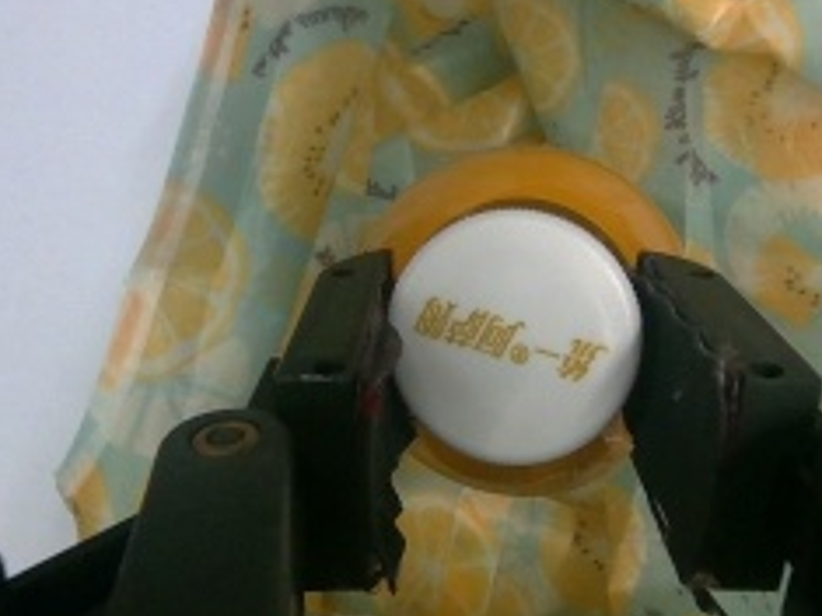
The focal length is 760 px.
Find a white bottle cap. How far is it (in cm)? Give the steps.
Location: (512, 316)
Endpoints: (514, 211), (514, 463)
Size in pixels = 463 - 211 = 252 px
Physical size: about 3.2 cm
Depth = focal length * physical size / size in pixels = 760 * 3.2 / 252 = 9.7 cm
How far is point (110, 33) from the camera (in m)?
0.286
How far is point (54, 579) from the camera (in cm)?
6.6
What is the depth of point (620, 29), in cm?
19.9
